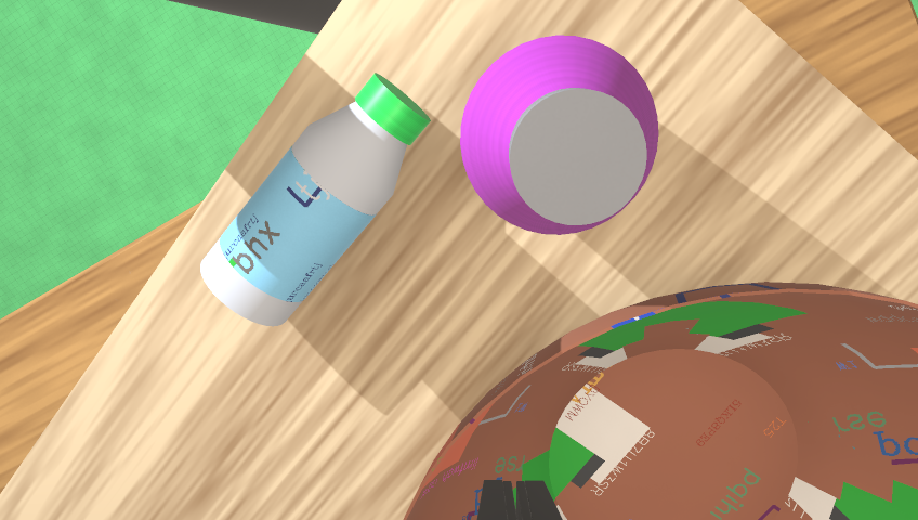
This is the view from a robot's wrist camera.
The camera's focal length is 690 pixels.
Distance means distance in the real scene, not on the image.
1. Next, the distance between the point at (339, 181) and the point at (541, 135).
14 cm.
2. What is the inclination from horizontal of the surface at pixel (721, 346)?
50°.
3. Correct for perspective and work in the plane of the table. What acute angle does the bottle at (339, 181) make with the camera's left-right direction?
49°.
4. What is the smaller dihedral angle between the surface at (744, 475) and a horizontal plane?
0°.
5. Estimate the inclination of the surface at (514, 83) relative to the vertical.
26°.
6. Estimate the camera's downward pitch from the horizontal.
75°.
